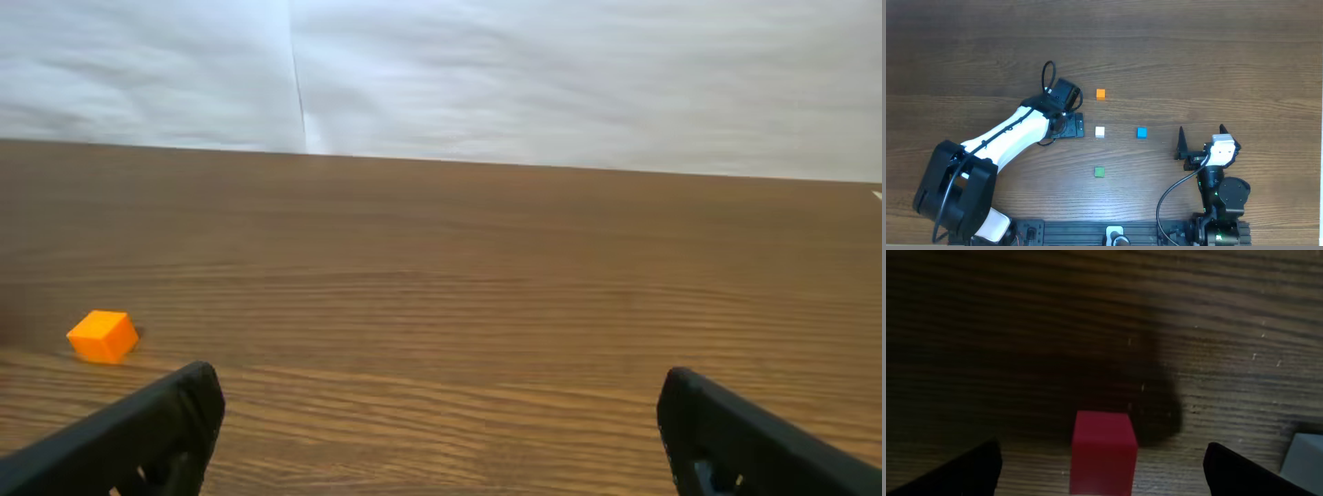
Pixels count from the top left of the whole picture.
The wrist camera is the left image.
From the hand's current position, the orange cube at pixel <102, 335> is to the left.
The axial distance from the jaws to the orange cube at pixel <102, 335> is 17.0 cm.
